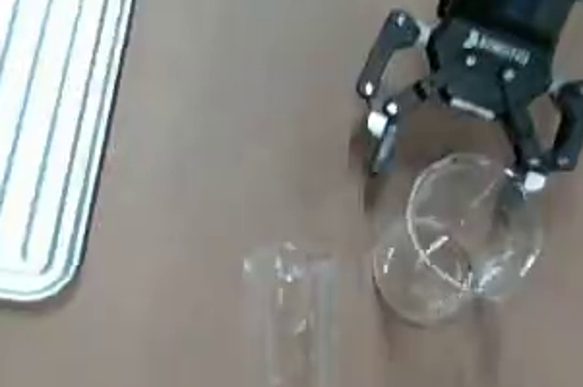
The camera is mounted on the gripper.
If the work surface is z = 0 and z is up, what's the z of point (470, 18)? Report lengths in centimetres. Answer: approximately 9.7cm
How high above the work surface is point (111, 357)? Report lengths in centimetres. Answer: approximately 0.0cm
